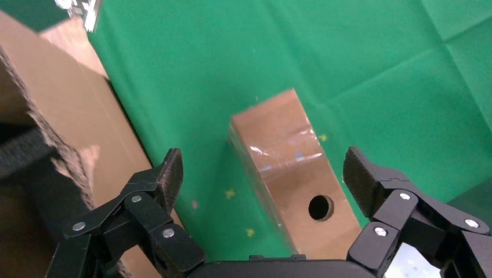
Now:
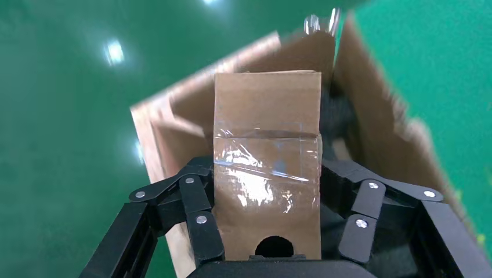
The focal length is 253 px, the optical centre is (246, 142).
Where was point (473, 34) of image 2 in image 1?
[224, 30]
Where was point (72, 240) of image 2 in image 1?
out of view
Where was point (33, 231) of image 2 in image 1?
out of view
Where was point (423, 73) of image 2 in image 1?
[180, 71]
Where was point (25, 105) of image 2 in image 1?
out of view
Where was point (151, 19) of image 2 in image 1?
out of view
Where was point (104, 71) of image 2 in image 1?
out of view
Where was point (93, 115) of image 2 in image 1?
out of view
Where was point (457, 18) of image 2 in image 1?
[210, 11]
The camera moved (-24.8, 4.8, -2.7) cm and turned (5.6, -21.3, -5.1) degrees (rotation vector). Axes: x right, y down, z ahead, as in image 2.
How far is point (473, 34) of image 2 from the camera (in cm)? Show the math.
In image 1: (224, 30)
Lens distortion: small
With the camera's turn undone = (224, 30) rotated by (-5.6, 21.3, 5.1) degrees = (328, 57)
Disparity in x = 328 − 473 = -145 px
Pixels from centre = 328 − 246 = 82 px
Depth = (focal length × move right − pixels from centre × move ahead) / disparity = (253 × (-24.8) − 82 × (-2.7)) / (-145) = (-6274.4 − (-221.4)) / (-145) = -6053 / (-145) = 41.7 cm
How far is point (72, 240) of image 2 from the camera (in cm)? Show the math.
In image 1: out of view, so can't triangulate
Depth ≈ 60.5 cm
